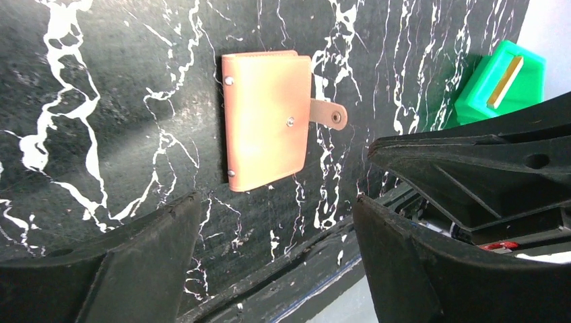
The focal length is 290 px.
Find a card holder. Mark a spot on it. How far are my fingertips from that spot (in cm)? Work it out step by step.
Where the fingertips would meet: pixel (275, 199), depth ≈ 14.9 cm
Card holder: pixel (270, 105), depth ≈ 22.5 cm
Ahead = object depth - fingertip depth = 22.5 - 14.9 = 7.6 cm
Right of the fingertips ≈ -0.5 cm
Down from the fingertips ≈ -6.3 cm
Total distance = √(ahead² + right² + down²) = √(7.6² + (-0.5)² + (-6.3)²) = 9.9 cm
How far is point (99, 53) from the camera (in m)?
0.161
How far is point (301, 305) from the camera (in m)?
0.396
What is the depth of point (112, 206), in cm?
19.6
